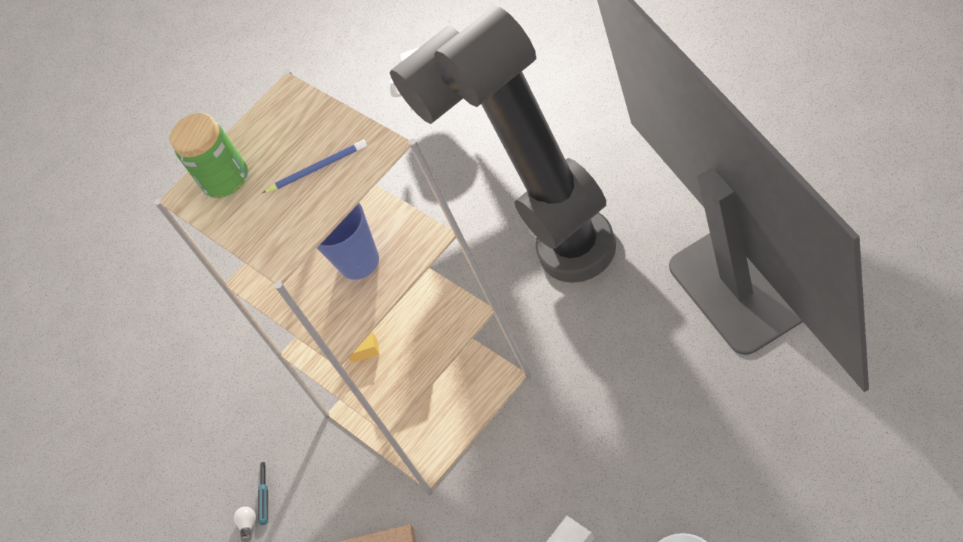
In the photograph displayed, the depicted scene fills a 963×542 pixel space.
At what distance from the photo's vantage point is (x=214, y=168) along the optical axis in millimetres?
1600

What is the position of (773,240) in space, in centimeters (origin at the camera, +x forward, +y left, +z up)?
(181.0, -39.5, 4.1)

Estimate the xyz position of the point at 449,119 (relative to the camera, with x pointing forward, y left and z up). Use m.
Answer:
(2.436, 0.058, 0.277)

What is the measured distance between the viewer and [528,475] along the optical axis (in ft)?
6.581

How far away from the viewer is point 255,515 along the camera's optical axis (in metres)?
2.077

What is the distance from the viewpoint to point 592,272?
2.150 m

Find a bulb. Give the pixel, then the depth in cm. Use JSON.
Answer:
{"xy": [244, 522], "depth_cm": 206.0}

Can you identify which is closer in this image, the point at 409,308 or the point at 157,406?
the point at 409,308

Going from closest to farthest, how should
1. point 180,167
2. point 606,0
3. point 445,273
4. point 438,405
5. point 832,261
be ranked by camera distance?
point 832,261, point 606,0, point 438,405, point 445,273, point 180,167

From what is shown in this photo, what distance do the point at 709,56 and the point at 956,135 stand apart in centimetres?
44.9

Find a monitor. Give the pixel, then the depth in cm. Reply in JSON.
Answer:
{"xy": [740, 205], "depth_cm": 186.0}

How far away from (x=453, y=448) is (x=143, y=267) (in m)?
0.743

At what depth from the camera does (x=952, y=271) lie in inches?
78.83

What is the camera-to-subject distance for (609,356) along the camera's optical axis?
6.822 ft

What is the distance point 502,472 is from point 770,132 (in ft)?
2.398

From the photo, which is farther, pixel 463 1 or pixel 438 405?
pixel 463 1

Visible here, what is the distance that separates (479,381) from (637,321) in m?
0.266

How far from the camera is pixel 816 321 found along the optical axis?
6.019ft

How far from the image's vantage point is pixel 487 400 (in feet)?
6.855
